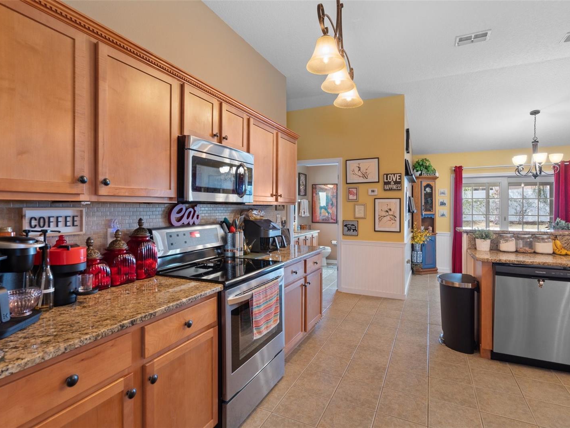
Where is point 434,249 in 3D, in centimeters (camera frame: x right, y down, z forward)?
(302, 72, 594)

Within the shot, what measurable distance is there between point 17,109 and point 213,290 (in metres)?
1.12

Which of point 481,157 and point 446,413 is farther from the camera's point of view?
point 481,157

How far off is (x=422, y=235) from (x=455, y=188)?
4.76 feet

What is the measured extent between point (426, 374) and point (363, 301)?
70.9 inches

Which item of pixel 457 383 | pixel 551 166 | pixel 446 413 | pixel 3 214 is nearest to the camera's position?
pixel 3 214

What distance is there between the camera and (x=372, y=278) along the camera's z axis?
4.39 meters

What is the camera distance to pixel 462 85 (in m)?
4.02

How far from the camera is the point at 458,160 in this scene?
6.19 metres

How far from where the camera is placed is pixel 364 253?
14.6 ft

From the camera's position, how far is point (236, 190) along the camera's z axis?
230cm

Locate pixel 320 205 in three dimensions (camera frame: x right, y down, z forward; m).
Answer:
(0.90, -0.21, 7.35)

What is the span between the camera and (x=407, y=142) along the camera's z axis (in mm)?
4777

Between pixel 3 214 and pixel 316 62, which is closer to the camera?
pixel 3 214

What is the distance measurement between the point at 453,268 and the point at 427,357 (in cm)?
392

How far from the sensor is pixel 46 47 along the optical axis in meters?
1.21

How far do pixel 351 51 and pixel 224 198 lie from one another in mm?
2230

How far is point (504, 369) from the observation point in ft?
8.06

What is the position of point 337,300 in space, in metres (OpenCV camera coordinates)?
(0.76, 1.24, 4.20)

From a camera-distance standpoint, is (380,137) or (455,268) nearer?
(380,137)

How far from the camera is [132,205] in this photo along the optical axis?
6.23 ft

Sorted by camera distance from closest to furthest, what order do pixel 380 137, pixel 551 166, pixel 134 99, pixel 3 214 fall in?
pixel 3 214 → pixel 134 99 → pixel 380 137 → pixel 551 166

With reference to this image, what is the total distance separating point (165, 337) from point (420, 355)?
2.35 m
